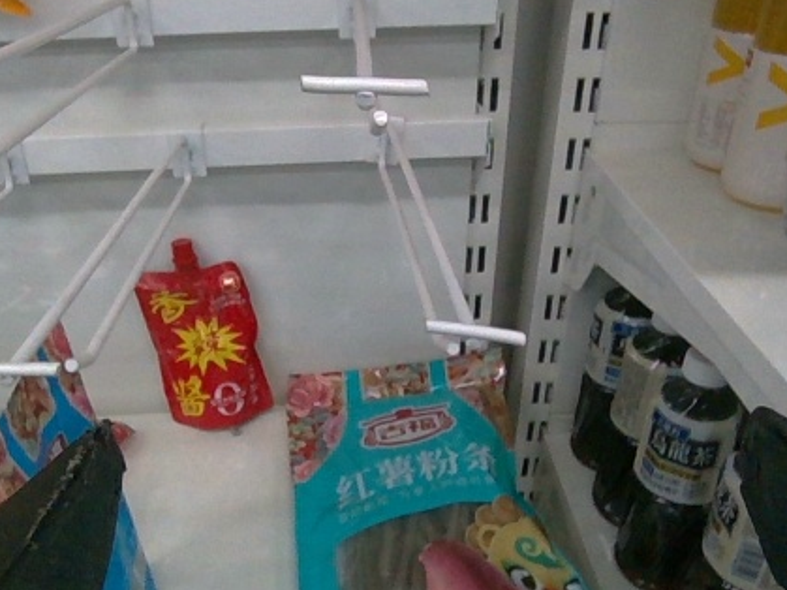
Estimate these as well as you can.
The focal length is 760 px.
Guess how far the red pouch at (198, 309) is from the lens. Close to 64.6 cm.
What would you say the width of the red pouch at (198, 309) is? I'd estimate 9.0 cm.
